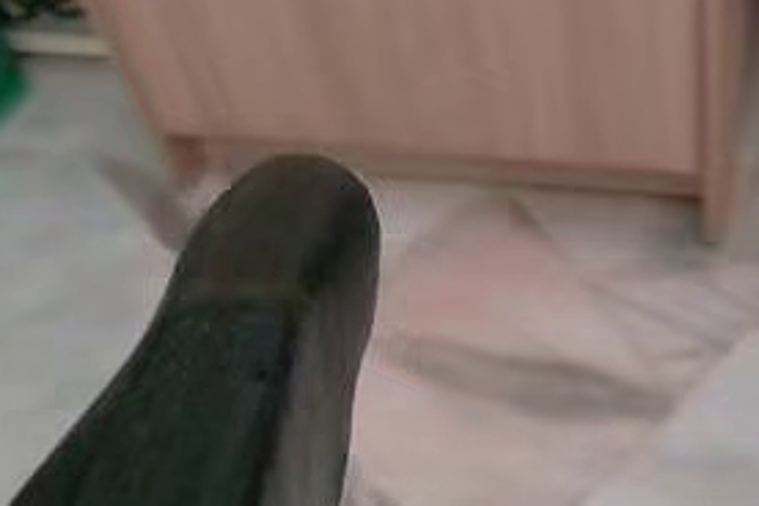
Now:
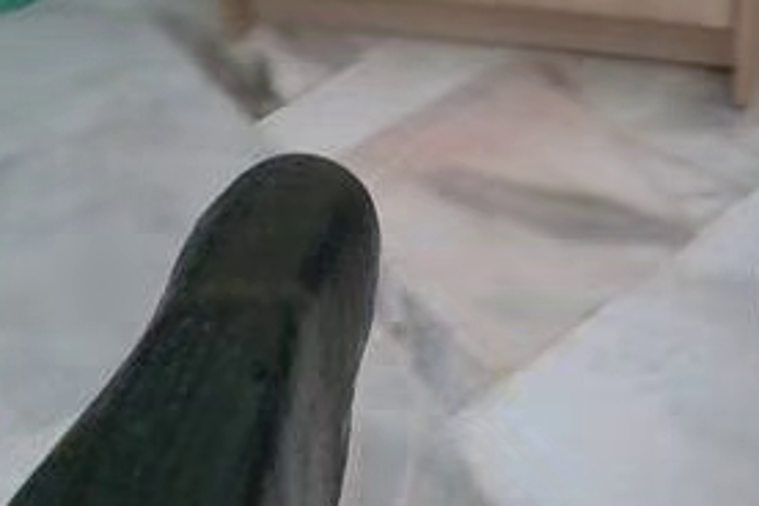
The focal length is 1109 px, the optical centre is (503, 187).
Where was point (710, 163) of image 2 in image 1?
[688, 315]
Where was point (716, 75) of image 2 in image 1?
[686, 207]
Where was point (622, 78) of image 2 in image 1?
[590, 215]
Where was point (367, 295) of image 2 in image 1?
on the gripper
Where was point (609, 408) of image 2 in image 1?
out of view
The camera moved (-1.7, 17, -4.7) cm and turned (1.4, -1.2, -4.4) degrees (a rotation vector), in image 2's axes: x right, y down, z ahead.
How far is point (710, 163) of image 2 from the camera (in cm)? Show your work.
In image 1: (688, 315)
Lens distortion: small
Corrected for the turn = (688, 315) rotated by (-1.4, 1.2, 4.4) degrees = (701, 358)
Parallax in y = 358 - 163 = 195 px
Pixels from centre = 358 - 187 = 171 px
Depth = (focal length * move down - pixels from centre * move ahead) / parallax = (1109 * 17 - 171 * (-4.7)) / 195 = (18853 - (-803.7)) / 195 = 19656.7 / 195 = 100.8 cm
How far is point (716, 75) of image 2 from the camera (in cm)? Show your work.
In image 1: (686, 207)
Lens distortion: small
Corrected for the turn = (686, 207) rotated by (-1.4, 1.2, 4.4) degrees = (707, 249)
Parallax in y = 249 - 75 = 174 px
Pixels from centre = 249 - 187 = 62 px
Depth = (focal length * move down - pixels from centre * move ahead) / parallax = (1109 * 17 - 62 * (-4.7)) / 174 = (18853 - (-291.4)) / 174 = 19144.4 / 174 = 110.0 cm
